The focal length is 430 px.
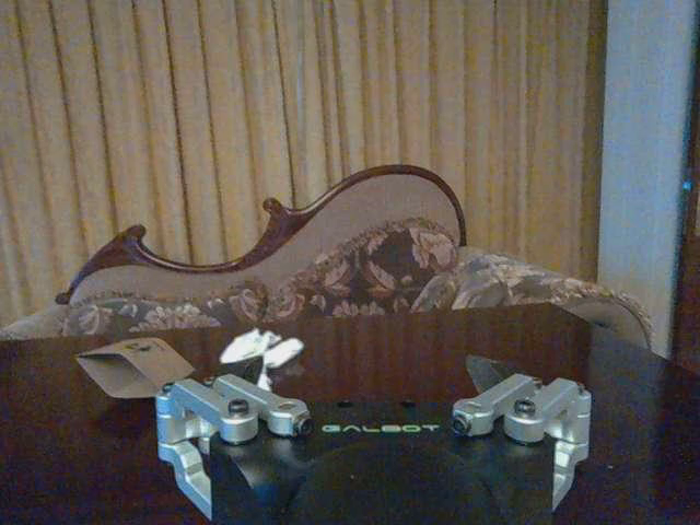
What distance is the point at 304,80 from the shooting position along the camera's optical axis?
2.153 meters

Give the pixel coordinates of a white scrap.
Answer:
(260, 348)

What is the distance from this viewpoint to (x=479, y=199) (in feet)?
7.776

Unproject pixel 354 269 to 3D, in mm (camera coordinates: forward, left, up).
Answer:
(1532, -34, -17)

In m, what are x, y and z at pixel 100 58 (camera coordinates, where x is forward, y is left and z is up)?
(2.064, 1.194, 1.004)

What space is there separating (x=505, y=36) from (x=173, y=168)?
6.105 feet

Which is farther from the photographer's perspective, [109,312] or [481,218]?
[481,218]

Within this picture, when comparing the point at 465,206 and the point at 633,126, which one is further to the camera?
the point at 465,206

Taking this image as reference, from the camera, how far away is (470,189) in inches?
92.58

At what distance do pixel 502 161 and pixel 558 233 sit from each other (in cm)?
52.9

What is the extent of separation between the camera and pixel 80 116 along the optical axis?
6.899ft

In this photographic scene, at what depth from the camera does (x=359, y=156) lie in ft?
7.427

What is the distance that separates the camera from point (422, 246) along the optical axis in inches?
60.17

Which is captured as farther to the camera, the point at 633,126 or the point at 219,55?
the point at 219,55

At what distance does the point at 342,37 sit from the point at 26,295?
2.109 metres

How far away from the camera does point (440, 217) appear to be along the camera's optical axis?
1759 mm

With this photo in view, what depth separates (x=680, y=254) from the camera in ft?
5.133

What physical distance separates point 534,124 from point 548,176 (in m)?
0.298
